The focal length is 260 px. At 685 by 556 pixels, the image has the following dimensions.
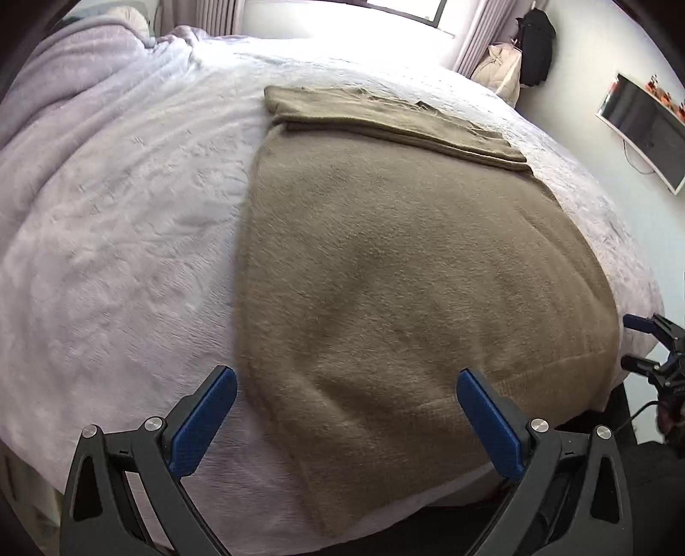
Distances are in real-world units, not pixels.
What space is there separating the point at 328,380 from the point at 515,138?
2.220 feet

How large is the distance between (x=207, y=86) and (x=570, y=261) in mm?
645

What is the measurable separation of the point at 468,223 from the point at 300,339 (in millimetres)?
169

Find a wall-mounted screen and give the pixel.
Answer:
(642,128)

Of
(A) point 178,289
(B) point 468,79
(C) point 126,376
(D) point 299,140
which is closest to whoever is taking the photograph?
(C) point 126,376

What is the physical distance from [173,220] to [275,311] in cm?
10.6

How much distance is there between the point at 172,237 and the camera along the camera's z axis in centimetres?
14.9

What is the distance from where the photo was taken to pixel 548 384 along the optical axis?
14.5 cm

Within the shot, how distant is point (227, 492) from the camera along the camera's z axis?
0.093 m

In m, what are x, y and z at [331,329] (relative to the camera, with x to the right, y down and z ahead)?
(-0.007, 0.020, 0.138)

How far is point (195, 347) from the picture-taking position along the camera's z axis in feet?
0.406

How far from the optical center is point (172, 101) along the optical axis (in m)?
0.285

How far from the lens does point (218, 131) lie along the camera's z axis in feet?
0.755

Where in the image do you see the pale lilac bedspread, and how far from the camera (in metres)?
[120, 240], 0.134 metres

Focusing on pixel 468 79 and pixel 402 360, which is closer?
pixel 402 360

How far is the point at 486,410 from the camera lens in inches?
3.03

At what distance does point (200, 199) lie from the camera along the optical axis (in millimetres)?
169

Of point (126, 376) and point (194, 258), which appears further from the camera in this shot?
point (194, 258)

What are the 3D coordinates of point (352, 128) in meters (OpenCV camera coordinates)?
(0.009, -0.187, 0.263)
